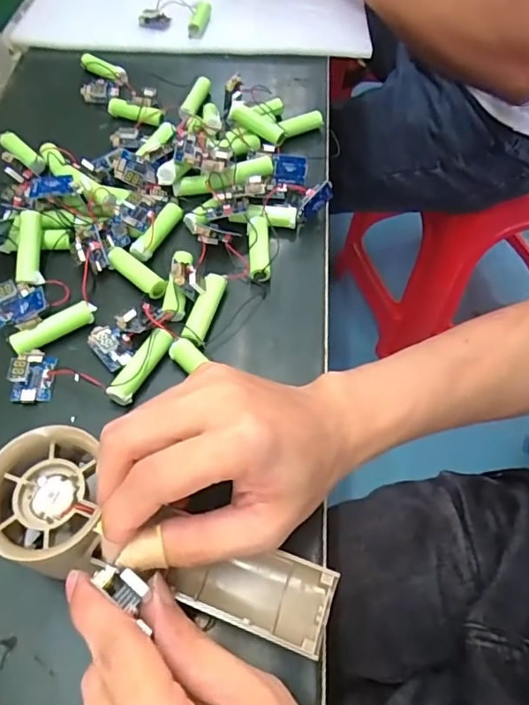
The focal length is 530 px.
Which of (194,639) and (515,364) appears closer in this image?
(194,639)

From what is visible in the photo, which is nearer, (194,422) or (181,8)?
(194,422)

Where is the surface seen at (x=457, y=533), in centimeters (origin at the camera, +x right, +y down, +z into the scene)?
(14.7, 13.7, 41.6)

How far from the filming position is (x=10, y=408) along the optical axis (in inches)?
12.26

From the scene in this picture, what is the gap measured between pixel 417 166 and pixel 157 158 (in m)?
0.481

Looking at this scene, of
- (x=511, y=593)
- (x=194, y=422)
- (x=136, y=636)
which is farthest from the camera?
(x=511, y=593)

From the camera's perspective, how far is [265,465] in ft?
0.694

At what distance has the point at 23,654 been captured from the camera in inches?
9.90

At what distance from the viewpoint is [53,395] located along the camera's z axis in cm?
31.5

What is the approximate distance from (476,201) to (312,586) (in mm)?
691

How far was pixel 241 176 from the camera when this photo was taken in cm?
38.4

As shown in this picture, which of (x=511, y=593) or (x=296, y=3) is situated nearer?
(x=511, y=593)

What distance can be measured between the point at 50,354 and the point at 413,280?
0.893m

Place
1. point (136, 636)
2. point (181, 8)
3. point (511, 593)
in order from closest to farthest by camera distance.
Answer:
point (136, 636), point (511, 593), point (181, 8)

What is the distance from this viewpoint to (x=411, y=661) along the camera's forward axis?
16.23 inches

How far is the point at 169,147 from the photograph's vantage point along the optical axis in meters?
0.388

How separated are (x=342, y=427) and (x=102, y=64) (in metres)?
0.416

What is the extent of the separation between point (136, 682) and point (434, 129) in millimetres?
728

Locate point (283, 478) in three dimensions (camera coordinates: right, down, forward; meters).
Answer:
(0.008, 0.051, 0.220)

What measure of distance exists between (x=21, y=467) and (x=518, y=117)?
2.232ft

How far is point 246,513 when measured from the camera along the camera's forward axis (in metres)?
0.223

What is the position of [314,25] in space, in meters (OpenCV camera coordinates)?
(0.058, -0.377, 0.580)

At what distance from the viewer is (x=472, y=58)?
48.1cm
